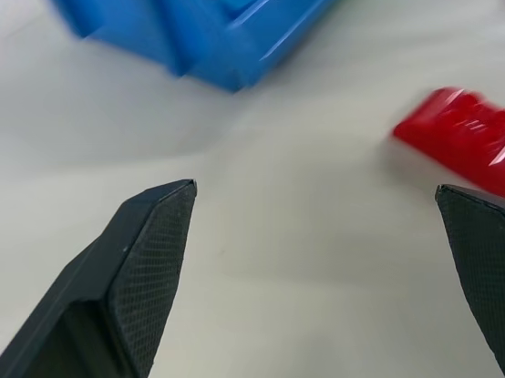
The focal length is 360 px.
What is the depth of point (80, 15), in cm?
23.9
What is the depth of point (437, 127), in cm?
16.2
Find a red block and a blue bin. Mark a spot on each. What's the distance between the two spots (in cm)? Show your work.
Red block: pixel (480, 140), depth ≈ 15.3 cm
Blue bin: pixel (217, 15), depth ≈ 17.0 cm
Gap in the image plane ≈ 13.2 cm
Depth gap = 17.0 - 15.3 = 1.7 cm
Straight-line distance = √(gap in the image plane² + depth gap²) = √(13.2² + 1.7²) = 13.3 cm
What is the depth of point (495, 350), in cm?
7.3
